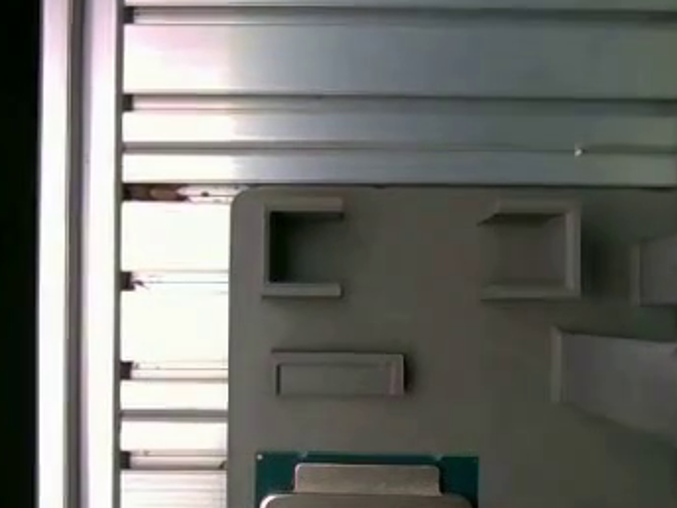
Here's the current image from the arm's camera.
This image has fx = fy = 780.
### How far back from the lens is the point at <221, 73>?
Depth: 351 millimetres.

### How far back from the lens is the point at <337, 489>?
Depth: 152 millimetres.

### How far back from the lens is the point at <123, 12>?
Depth: 353 millimetres.

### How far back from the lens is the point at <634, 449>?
Depth: 341 millimetres.

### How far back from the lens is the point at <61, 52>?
Depth: 348 millimetres.

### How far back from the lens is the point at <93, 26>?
Depth: 352 millimetres.

